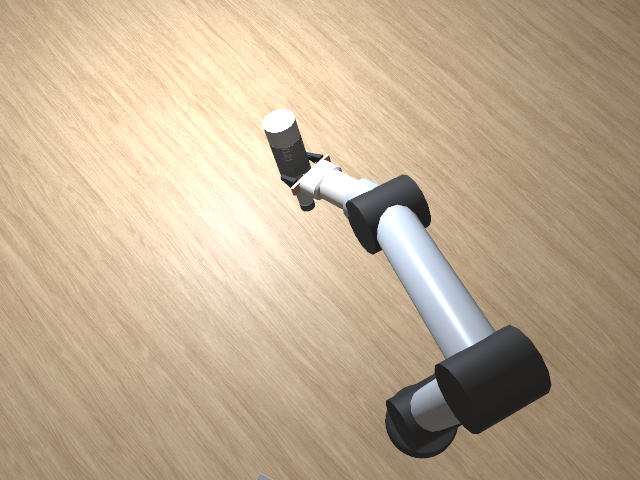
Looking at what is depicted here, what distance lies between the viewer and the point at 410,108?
5.873ft

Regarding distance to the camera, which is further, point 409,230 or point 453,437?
point 453,437

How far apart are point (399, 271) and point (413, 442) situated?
33.5cm

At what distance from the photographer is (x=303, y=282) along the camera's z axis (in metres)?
1.596

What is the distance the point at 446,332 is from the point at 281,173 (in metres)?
0.532

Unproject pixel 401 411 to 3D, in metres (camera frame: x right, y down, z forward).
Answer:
(0.141, 0.296, 1.336)

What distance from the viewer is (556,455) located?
144.9 centimetres

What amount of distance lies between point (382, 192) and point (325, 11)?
2.562 ft

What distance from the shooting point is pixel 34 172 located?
170.2 cm

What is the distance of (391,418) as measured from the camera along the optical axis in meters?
1.418

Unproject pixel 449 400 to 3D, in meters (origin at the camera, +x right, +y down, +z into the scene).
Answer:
(0.173, 0.214, 1.035)

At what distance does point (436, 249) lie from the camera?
119.9 centimetres

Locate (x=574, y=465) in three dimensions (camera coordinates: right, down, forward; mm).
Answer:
(474, 420, 1441)

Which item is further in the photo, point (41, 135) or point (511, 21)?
point (511, 21)

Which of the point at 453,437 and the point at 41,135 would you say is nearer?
the point at 453,437

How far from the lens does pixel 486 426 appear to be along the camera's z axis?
97.9 cm

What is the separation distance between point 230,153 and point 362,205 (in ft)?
1.743

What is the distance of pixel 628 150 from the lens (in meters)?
1.747

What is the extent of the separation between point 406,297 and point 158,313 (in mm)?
504

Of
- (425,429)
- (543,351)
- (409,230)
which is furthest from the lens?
(543,351)

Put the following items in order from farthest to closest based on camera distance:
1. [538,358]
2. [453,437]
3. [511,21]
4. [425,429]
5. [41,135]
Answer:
[511,21] > [41,135] > [453,437] > [425,429] > [538,358]

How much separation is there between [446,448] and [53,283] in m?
0.850

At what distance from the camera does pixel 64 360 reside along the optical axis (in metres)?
1.516
